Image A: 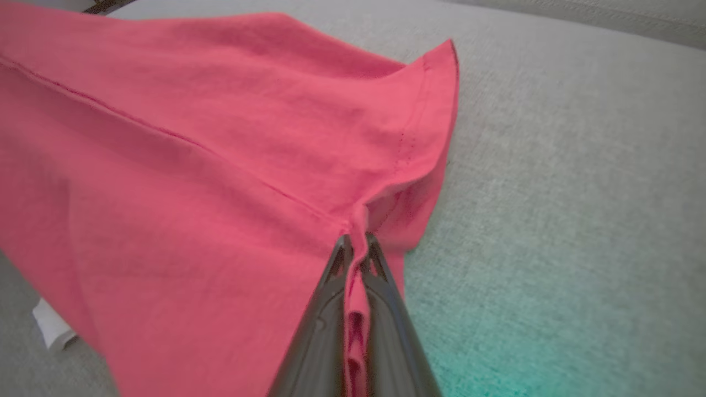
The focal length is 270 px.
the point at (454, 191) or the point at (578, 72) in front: point at (454, 191)
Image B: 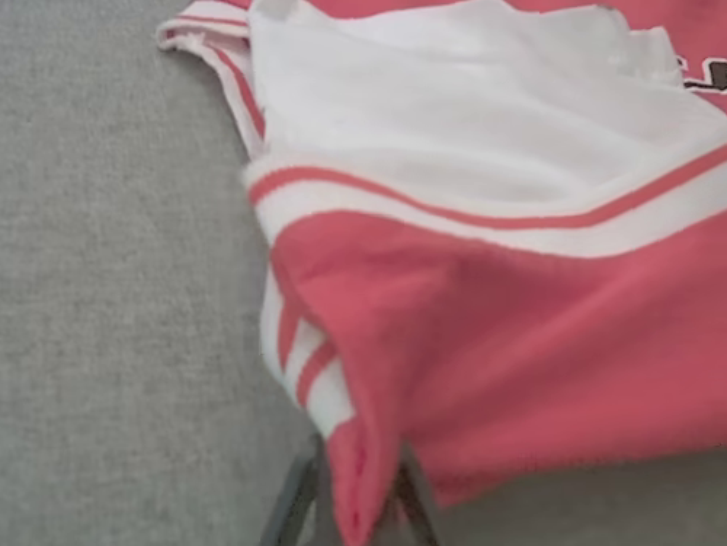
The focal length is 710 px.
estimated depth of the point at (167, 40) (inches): 8.3
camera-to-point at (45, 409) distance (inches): 4.9
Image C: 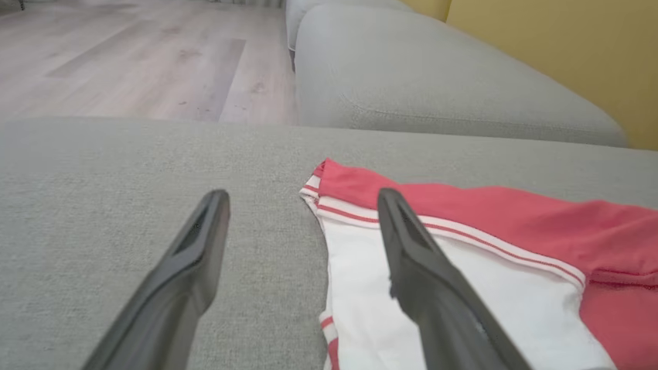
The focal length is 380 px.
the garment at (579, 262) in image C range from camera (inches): 9.2
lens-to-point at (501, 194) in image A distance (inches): 4.8
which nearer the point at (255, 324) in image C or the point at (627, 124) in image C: point at (255, 324) in image C
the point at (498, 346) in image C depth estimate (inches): 2.5
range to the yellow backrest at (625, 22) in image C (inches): 30.1
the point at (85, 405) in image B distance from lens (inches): 5.0
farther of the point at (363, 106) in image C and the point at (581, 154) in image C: point at (363, 106) in image C
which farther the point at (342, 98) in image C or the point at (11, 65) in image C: point at (11, 65) in image C
